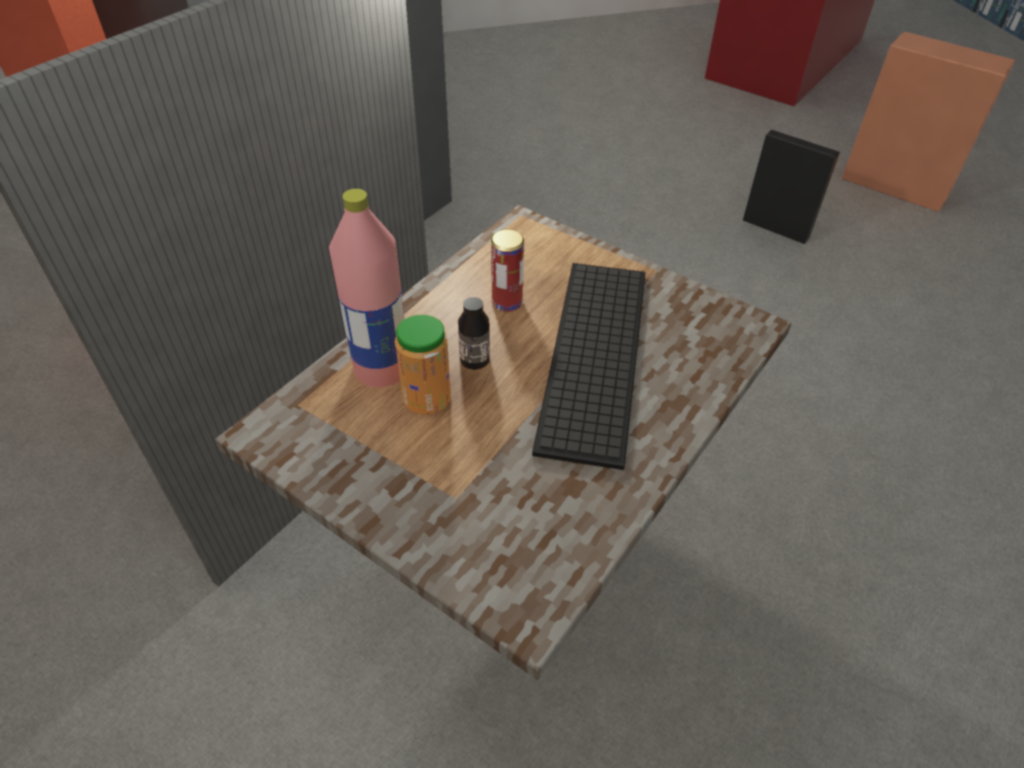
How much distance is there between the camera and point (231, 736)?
1.511 m

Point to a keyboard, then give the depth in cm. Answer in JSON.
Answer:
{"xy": [592, 369], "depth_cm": 119.2}

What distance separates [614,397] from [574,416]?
0.074 meters

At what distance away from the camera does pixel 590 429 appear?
110.6cm

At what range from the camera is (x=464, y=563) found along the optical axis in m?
0.975

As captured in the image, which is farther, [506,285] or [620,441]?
[506,285]

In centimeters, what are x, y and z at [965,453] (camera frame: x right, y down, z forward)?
(118.0, 18.1, 201.4)

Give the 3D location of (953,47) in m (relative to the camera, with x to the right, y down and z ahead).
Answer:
(1.444, -1.100, 2.531)

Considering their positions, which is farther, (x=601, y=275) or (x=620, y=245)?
(x=620, y=245)

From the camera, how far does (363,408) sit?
115.1cm

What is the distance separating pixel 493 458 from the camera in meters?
1.090

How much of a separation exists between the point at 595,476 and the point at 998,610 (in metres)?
1.214

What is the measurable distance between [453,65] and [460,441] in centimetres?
286.1

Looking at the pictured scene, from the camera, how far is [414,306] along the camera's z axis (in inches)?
51.52

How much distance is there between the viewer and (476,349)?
117.6 cm

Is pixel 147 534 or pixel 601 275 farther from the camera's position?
pixel 147 534

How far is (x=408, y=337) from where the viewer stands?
1.050m

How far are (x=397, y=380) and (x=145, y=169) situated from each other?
0.476 m

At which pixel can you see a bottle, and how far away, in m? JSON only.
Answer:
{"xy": [368, 291], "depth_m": 1.043}
